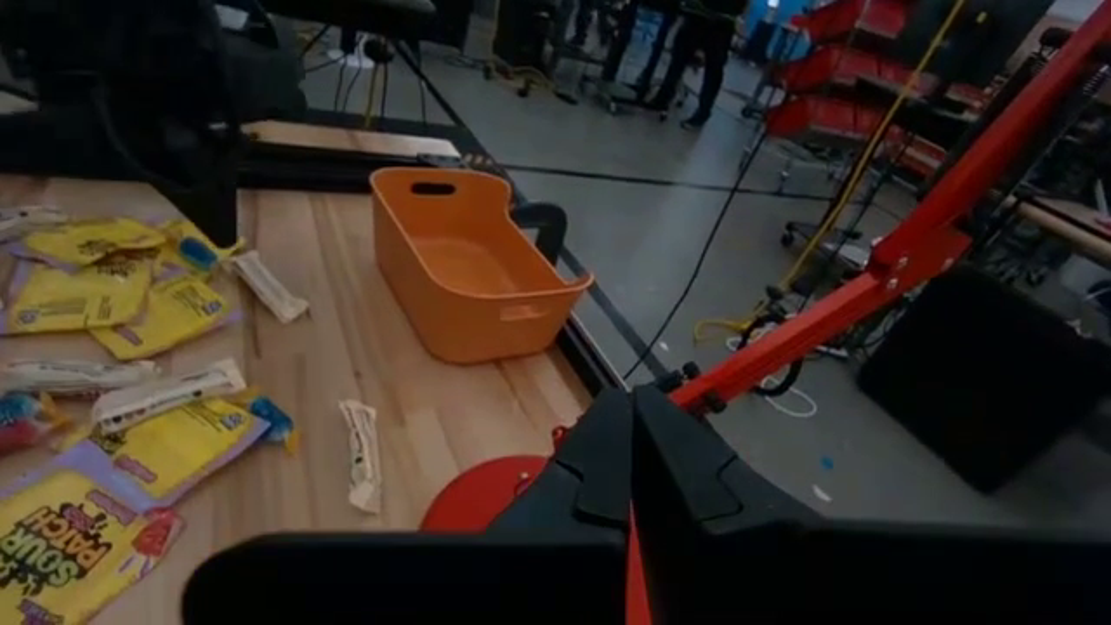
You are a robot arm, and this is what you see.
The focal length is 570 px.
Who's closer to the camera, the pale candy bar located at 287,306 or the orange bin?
pale candy bar
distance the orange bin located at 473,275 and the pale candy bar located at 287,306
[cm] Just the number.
17.5
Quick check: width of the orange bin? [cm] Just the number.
22.0
